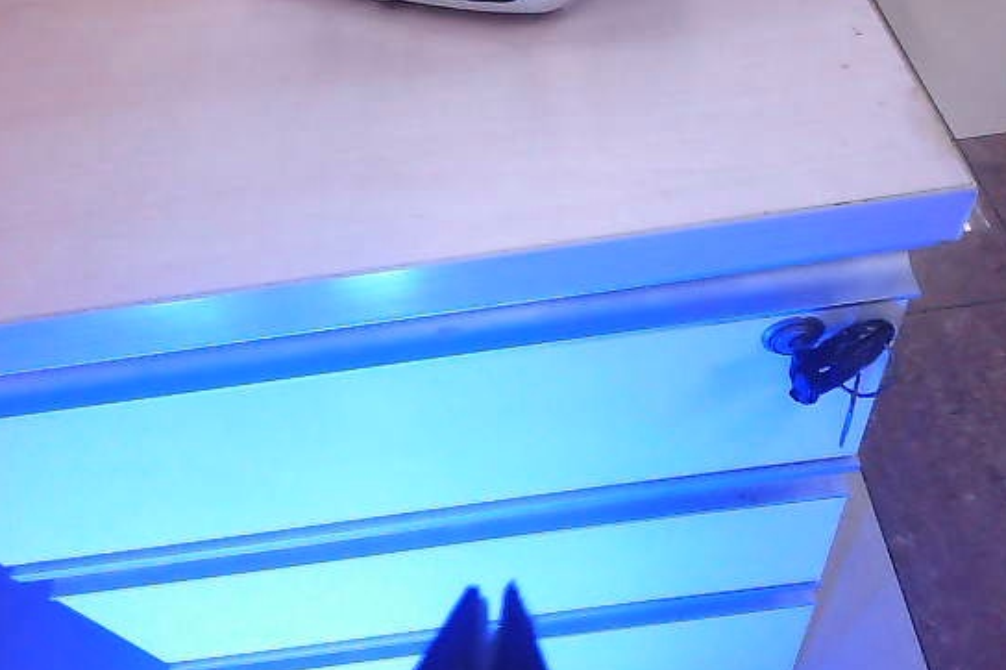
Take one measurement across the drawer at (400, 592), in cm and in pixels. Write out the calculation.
Physical size: about 41.3 cm
Edges: (111, 629), (832, 538)
Apparent size = sqrt((832 - 111)^2 + (629 - 538)^2) = 727 px
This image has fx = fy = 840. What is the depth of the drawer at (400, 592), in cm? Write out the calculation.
Depth = focal length * physical size / apparent size = 840 * 41.3 / 727 = 47.7 cm
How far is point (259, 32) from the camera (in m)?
0.354
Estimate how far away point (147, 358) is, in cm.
28.7
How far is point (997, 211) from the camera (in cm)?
115.6
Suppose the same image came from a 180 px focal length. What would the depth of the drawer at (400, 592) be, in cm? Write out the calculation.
Depth = focal length * physical size / apparent size = 180 * 41.3 / 727 = 10.2 cm
